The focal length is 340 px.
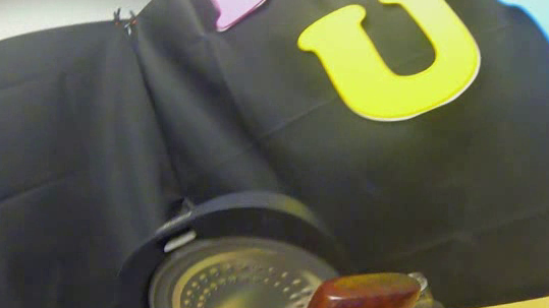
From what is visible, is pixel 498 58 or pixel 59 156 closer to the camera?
pixel 498 58

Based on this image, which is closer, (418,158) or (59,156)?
(418,158)

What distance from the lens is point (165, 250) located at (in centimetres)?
22.4

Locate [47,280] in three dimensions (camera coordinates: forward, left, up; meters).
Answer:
(0.593, 0.566, -0.286)

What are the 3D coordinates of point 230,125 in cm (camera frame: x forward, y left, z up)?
(85.6, 11.5, 8.8)

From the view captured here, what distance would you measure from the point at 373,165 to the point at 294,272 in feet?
1.496

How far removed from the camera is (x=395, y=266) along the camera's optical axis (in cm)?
63.1

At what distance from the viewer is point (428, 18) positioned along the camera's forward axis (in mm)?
552

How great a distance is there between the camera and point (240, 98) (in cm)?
83.9

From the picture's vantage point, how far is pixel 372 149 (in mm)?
643

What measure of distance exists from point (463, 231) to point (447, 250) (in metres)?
0.060

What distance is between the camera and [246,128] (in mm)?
827

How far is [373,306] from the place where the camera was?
0.069 metres

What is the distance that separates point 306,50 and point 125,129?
1.969ft

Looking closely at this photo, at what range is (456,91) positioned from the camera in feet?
1.758

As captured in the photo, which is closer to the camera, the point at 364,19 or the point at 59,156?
the point at 364,19

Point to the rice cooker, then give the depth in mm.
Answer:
[236,299], 250 mm

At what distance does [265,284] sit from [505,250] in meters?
0.528
